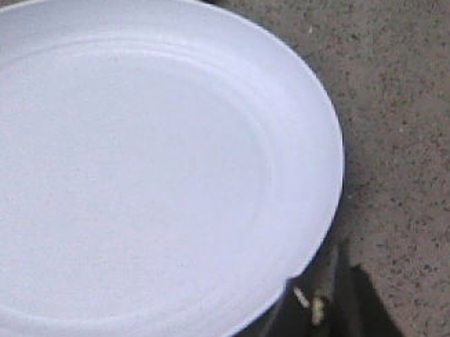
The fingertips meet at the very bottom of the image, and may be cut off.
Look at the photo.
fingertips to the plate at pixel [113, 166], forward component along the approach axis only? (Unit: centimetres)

21.3

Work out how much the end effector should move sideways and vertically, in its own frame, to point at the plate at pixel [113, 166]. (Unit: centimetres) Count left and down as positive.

[10.5, 6.0]

